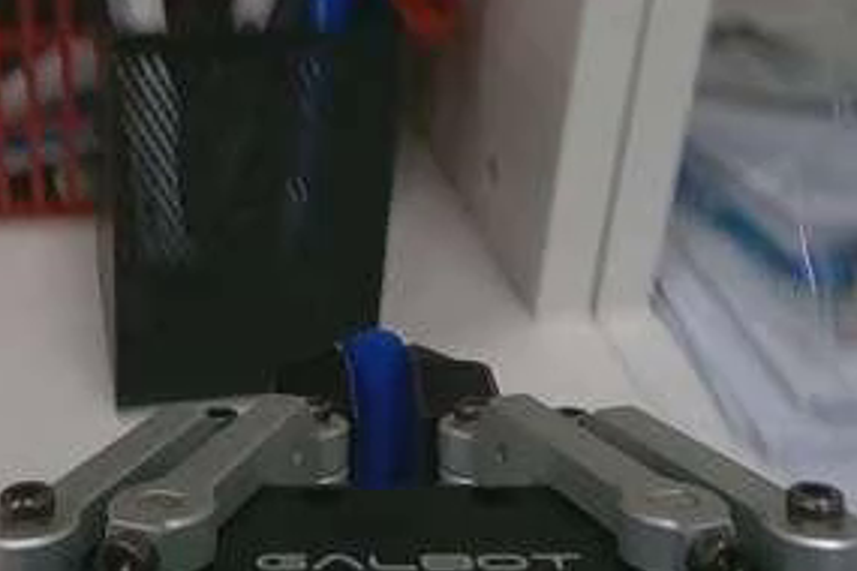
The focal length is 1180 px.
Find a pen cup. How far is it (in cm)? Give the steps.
Position in the image: (251, 136)
Endpoints: (103, 177), (388, 190)
Size in pixels = sqrt((388 - 103)^2 + (190 - 177)^2) = 285 px
Actual size ≈ 7.1 cm
Depth = focal length * actual size / size in pixels = 1180 * 7.1 / 285 = 29.4 cm
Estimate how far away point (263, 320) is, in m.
0.306
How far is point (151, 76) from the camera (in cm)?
26.9
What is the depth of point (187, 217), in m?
0.288
